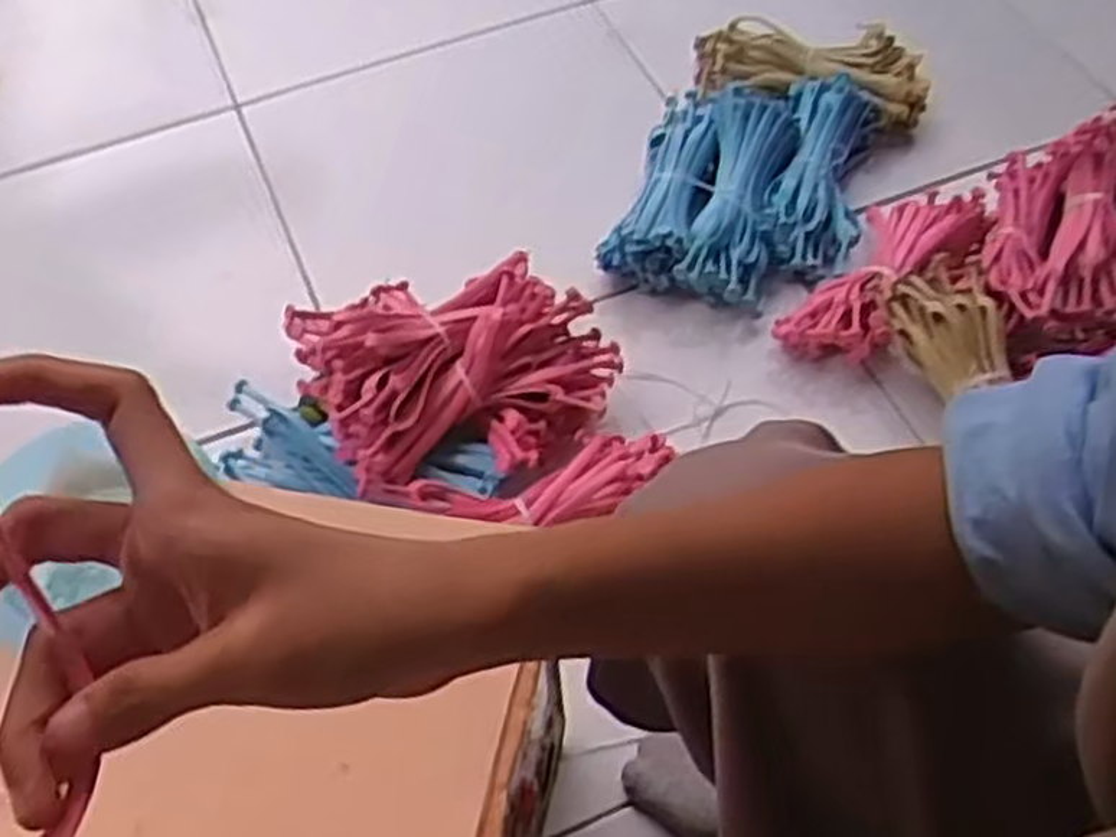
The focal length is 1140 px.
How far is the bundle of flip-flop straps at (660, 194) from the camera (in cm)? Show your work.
Edges: (701, 98), (628, 281)
Actual size ~ 17.6 cm
Size in pixels = sqrt((701 - 628)**2 + (281 - 98)**2) = 197 px
Depth = focal length * actual size / size in pixels = 1140 * 17.6 / 197 = 101.8 cm
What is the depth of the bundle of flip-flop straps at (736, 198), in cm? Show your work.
Edges: (760, 91), (715, 302)
Actual size ~ 18.8 cm
Size in pixels = sqrt((760 - 715)**2 + (302 - 91)**2) = 216 px
Depth = focal length * actual size / size in pixels = 1140 * 18.8 / 216 = 99.2 cm
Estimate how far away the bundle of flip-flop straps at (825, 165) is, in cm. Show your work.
Edges: (837, 76), (804, 281)
Actual size ~ 18.6 cm
Size in pixels = sqrt((837 - 804)**2 + (281 - 76)**2) = 208 px
Depth = focal length * actual size / size in pixels = 1140 * 18.6 / 208 = 101.9 cm
